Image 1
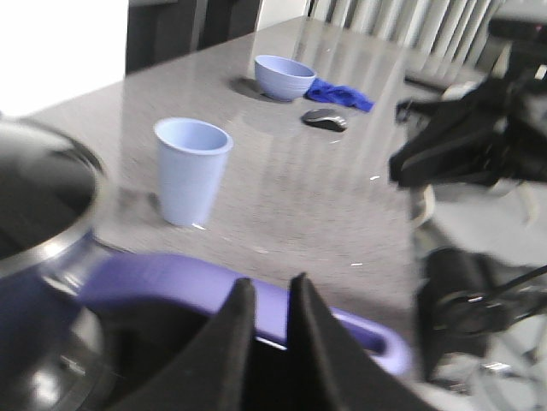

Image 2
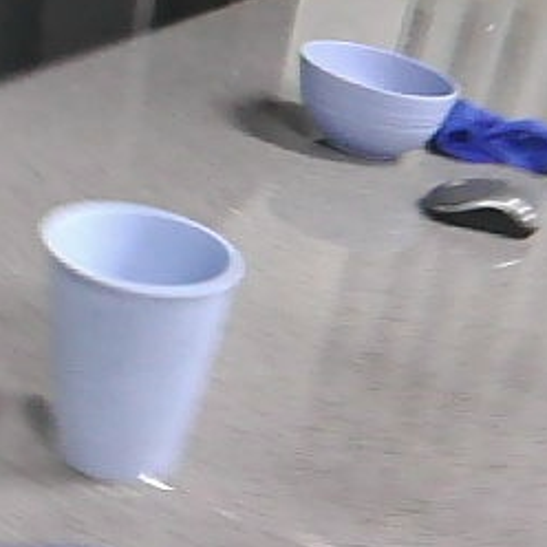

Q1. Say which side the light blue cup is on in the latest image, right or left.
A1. left

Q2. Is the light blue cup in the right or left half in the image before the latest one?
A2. left

